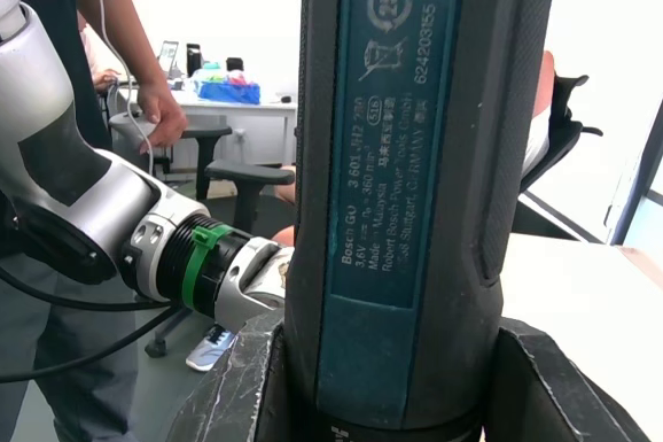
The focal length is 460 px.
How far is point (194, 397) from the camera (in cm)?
6.5
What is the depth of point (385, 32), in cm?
5.7
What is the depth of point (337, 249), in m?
0.065
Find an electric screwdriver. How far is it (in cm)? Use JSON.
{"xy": [418, 88], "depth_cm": 5.8}
